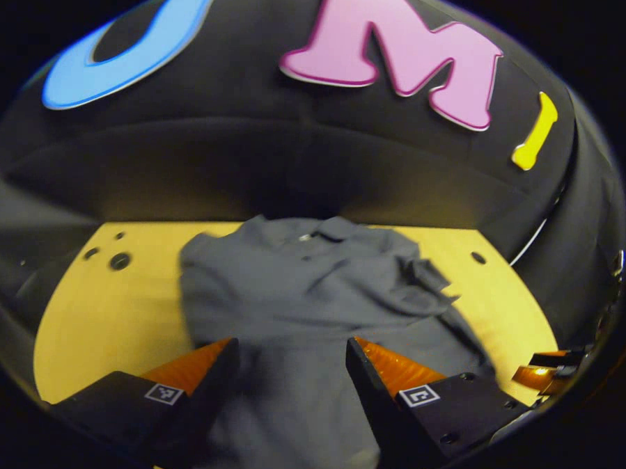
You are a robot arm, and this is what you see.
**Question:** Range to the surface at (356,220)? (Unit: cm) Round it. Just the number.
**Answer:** 49

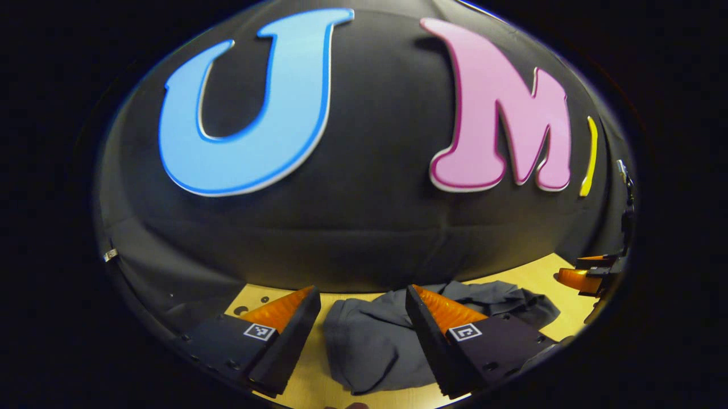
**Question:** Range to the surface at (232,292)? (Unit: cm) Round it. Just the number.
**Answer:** 37

